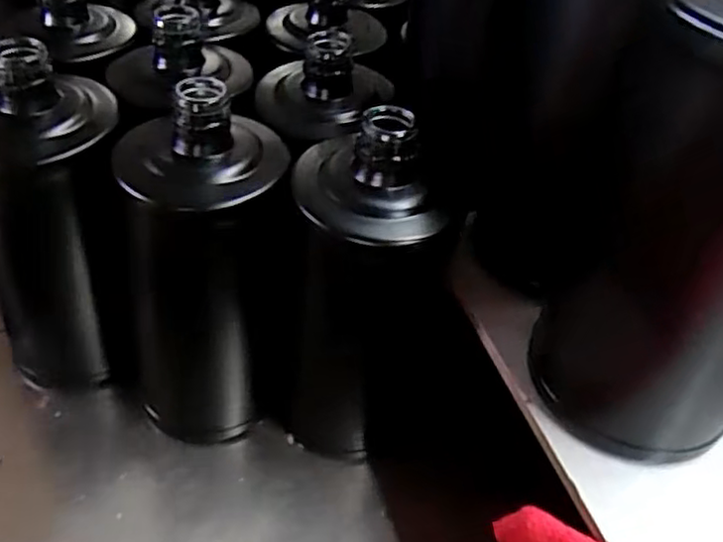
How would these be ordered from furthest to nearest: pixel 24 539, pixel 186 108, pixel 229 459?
pixel 229 459
pixel 24 539
pixel 186 108

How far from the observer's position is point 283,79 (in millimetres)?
357

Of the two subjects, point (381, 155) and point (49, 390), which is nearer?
point (381, 155)

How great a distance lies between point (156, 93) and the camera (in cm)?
33.2

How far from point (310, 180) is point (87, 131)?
0.108 m

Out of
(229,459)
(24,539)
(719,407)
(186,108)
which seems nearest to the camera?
(719,407)

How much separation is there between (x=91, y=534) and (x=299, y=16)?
315mm

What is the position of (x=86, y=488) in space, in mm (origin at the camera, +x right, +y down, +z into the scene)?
(-145, 113, 356)

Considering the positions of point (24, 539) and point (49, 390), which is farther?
point (49, 390)

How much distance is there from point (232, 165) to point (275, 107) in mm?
73

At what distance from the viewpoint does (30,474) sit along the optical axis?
0.360 m

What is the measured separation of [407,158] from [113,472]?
23.2 centimetres

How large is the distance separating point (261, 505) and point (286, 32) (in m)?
0.277

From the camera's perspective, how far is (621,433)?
26.9 centimetres

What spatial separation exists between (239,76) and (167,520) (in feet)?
0.764

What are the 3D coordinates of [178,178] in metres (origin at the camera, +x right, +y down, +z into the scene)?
(-0.079, -0.040, 0.282)

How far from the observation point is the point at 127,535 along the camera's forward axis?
1.115 feet

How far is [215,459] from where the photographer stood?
373mm

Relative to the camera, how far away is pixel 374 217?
0.915ft

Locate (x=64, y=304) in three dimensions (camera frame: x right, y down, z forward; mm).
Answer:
(-161, 18, 358)

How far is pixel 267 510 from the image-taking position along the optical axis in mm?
358

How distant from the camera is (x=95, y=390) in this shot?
403mm

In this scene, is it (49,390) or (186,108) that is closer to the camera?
(186,108)
